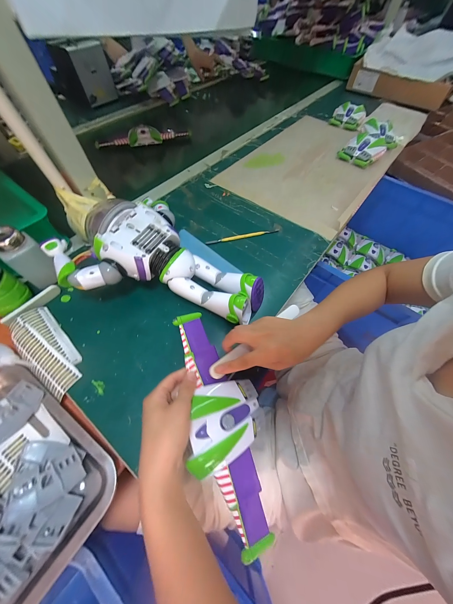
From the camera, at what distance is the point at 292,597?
0.672m

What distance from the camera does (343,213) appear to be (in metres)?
0.496

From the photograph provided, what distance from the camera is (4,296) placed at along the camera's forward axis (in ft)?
1.057

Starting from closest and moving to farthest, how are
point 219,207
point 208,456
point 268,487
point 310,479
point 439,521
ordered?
point 439,521 → point 208,456 → point 310,479 → point 268,487 → point 219,207

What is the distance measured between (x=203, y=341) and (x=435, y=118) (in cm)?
166.8

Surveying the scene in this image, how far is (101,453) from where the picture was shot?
264 mm

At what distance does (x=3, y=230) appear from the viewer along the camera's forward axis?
30.7cm

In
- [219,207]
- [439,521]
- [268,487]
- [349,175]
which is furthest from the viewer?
[349,175]

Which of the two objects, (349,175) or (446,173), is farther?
(446,173)

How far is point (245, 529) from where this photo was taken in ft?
0.803

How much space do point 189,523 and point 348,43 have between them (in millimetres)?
1637

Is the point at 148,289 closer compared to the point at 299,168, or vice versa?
the point at 148,289

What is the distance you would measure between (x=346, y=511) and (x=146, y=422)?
0.308 m

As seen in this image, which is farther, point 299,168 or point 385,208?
point 385,208

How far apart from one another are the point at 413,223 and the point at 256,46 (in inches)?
46.54

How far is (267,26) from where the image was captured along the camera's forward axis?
3.445 feet

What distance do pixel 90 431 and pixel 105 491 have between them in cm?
6.9

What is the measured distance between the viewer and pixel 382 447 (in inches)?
7.38

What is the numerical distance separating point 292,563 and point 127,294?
3.387ft

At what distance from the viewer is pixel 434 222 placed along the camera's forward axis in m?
0.691

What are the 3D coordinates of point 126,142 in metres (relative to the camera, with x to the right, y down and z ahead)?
(-0.304, -0.482, 0.636)

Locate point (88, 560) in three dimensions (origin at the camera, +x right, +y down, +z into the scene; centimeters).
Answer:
(-17.1, 32.1, 26.0)

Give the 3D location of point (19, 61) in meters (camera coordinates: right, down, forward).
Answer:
(-0.256, -0.296, 0.259)
